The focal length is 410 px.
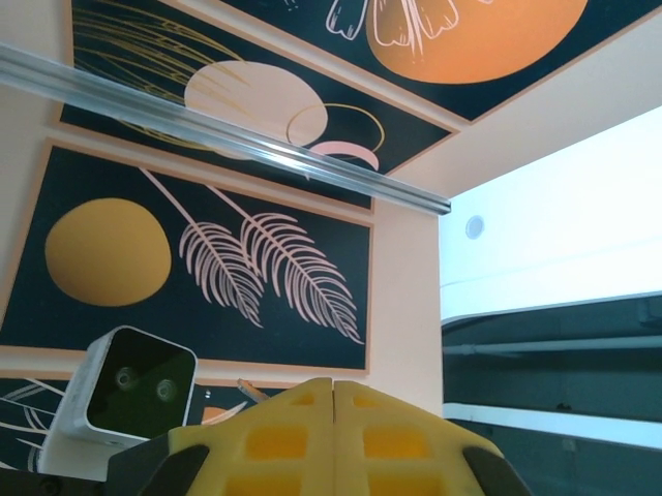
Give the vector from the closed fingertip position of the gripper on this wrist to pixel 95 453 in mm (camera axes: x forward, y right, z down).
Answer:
(62, -91, 44)

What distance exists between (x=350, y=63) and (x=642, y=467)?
238.6 centimetres

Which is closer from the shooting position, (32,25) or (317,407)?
(317,407)

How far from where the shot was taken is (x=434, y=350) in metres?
0.942

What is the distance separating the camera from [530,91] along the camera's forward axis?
63.0cm

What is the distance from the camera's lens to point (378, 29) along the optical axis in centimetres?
53.5

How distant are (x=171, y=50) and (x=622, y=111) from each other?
717 millimetres

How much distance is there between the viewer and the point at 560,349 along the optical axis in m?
2.327

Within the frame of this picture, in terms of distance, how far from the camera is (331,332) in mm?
815

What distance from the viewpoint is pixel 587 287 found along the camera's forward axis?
195.5cm

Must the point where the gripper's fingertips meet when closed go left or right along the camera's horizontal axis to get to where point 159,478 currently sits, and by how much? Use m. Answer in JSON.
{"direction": "left", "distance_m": 0.025}

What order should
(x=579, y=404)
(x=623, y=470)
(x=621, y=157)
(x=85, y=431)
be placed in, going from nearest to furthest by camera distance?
(x=85, y=431) < (x=621, y=157) < (x=623, y=470) < (x=579, y=404)

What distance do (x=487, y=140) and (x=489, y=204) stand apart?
5.785 feet

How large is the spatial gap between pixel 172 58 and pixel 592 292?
2057mm

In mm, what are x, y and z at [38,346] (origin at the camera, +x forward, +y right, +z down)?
(572, -410, 136)

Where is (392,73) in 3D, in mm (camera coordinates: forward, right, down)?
(615, 96, -266)

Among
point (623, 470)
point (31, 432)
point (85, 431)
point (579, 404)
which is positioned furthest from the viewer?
point (579, 404)

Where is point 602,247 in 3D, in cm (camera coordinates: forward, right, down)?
(187.8, 126.7, -1.3)

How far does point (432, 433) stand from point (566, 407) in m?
2.702

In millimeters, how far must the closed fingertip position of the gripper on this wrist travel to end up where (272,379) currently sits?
677

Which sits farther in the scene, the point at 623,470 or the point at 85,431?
the point at 623,470

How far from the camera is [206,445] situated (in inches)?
2.51

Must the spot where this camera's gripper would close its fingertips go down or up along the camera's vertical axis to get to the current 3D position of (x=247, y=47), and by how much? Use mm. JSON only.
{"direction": "up", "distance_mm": 324}

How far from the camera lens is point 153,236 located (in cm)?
68.5

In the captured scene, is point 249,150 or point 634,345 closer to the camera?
point 249,150

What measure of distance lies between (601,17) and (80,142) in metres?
0.763

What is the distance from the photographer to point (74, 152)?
2.136 ft
